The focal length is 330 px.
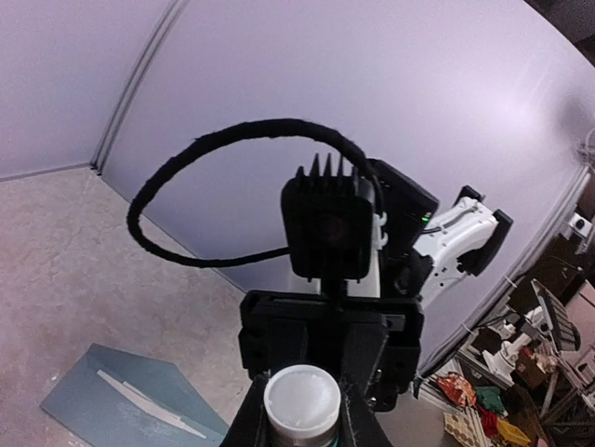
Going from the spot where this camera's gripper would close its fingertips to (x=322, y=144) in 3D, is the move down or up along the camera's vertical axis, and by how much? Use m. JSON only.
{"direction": "up", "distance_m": 0.217}

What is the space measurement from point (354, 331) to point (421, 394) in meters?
0.752

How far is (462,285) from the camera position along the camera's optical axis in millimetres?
691

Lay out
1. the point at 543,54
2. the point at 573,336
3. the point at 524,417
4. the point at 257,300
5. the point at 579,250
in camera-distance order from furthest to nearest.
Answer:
the point at 524,417
the point at 573,336
the point at 579,250
the point at 543,54
the point at 257,300

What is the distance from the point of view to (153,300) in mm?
519

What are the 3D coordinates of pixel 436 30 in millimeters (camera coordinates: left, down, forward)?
(-293, -411, 573)

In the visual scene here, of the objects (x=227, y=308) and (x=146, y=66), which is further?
(x=146, y=66)

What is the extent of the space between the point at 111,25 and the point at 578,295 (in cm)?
468.7

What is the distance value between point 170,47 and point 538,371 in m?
3.516

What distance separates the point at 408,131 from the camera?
63.9 cm

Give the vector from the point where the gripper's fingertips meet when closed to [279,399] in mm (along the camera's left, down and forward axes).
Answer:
(6, -10, -25)

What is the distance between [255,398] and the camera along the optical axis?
0.254 feet

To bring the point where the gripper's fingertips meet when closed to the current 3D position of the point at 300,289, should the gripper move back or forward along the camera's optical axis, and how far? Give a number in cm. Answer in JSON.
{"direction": "forward", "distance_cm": 8.5}

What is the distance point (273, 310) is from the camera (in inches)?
6.57

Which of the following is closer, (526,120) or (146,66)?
(526,120)

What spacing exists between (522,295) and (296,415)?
2.595 feet

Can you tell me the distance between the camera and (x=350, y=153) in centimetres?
12.3

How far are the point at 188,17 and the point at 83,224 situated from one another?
537 mm

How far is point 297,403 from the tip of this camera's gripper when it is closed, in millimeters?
27

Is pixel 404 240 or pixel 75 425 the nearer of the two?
pixel 404 240

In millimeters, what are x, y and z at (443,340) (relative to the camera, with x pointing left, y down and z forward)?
(-361, 288, 728)

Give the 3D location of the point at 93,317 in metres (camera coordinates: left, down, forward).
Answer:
(0.302, 0.137, 0.406)

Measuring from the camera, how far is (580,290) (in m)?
2.944

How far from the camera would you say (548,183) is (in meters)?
0.598

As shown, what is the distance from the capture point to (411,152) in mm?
648

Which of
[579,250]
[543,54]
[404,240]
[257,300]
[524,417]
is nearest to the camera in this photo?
[257,300]

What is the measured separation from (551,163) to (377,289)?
27.39 inches
